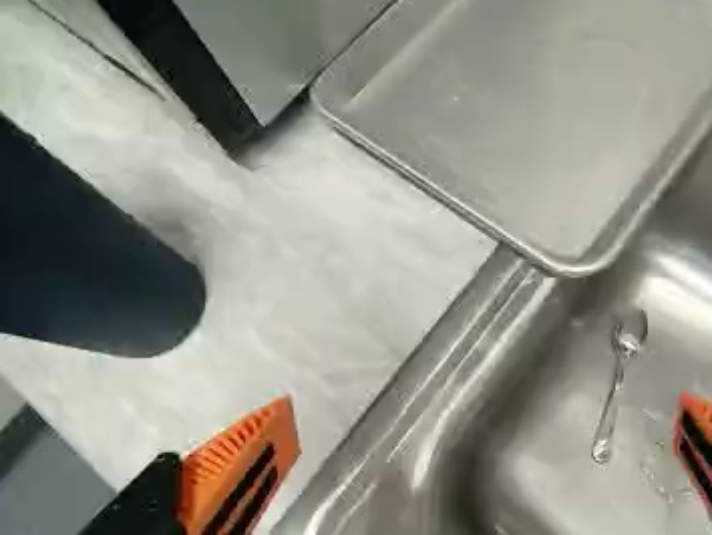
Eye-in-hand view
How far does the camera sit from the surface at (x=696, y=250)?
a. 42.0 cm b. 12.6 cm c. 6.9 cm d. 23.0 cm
a.

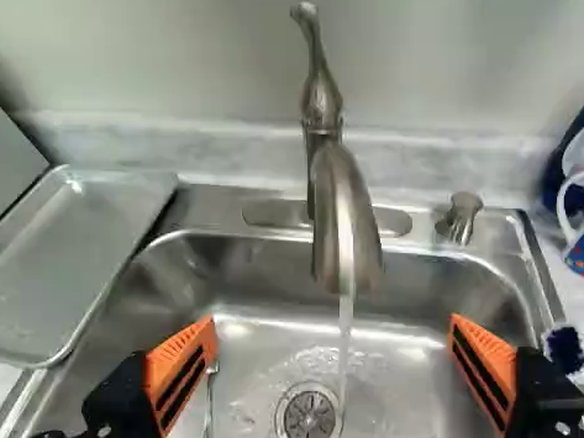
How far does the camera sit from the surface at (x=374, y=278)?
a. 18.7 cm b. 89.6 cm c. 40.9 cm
a.

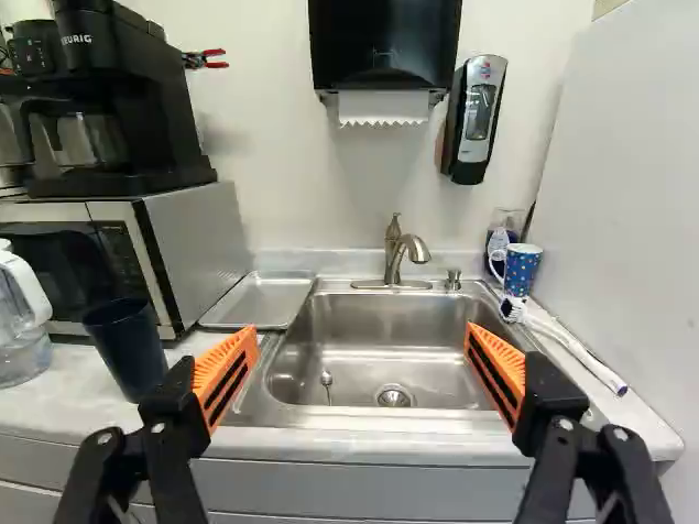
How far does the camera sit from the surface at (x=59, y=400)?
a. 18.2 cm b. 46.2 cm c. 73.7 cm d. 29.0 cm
b.

